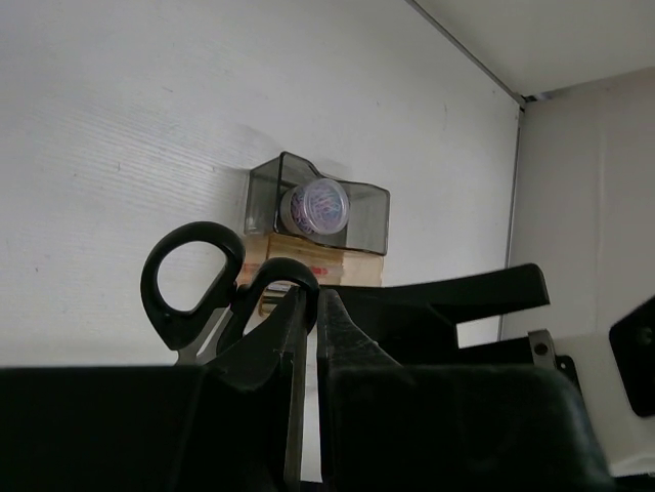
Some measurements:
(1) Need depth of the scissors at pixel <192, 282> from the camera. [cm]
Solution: around 39.1 cm
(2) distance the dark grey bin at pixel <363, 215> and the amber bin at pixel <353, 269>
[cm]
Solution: around 6.8 cm
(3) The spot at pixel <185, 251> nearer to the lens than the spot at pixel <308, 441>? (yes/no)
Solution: yes
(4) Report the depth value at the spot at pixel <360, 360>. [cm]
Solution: around 8.1 cm
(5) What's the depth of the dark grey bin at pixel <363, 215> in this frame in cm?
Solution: around 50.5 cm
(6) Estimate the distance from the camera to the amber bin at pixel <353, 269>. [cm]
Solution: around 50.6 cm
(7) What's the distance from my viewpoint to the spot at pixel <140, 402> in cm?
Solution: around 3.2 cm
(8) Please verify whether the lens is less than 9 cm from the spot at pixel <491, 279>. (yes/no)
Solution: no
